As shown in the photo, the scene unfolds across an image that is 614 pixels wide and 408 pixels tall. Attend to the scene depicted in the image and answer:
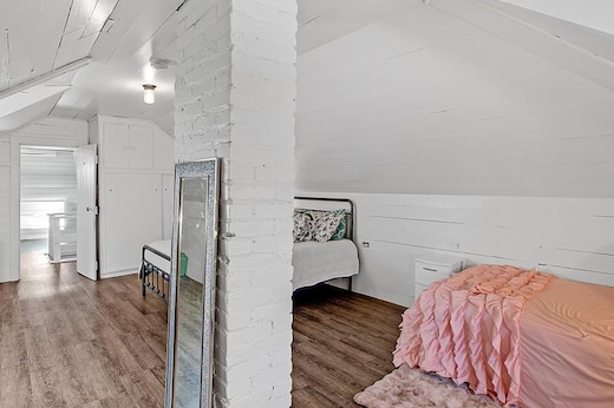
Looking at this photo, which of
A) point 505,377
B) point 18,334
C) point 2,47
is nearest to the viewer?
point 2,47

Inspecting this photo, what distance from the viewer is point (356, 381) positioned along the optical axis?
8.31ft

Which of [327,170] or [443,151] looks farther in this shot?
[327,170]

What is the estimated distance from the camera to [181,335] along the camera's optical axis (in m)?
1.93

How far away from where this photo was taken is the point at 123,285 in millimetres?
4771

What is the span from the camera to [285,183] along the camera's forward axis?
1.83 m

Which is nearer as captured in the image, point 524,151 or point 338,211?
point 524,151

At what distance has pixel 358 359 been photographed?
2.86m

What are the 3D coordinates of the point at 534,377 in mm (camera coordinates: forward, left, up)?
(2164, -1338, -1024)

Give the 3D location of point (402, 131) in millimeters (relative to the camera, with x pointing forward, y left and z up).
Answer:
(3117, -826, 635)

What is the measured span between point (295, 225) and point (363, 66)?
2.34 metres

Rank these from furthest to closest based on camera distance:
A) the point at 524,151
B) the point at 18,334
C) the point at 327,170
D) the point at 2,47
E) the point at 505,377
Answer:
the point at 327,170
the point at 18,334
the point at 524,151
the point at 505,377
the point at 2,47

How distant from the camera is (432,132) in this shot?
9.73 ft

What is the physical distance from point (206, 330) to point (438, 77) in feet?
7.06

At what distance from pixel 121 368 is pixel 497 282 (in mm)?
2932

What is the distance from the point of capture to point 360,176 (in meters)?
4.15

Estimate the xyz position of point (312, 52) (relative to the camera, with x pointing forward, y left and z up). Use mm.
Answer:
(2734, -40, 1174)

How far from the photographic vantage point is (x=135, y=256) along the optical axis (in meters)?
5.40

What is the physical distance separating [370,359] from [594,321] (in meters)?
1.48

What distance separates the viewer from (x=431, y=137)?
3.03 metres

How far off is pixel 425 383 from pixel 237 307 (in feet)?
5.19

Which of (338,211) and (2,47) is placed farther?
(338,211)

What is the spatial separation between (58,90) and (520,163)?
408 centimetres
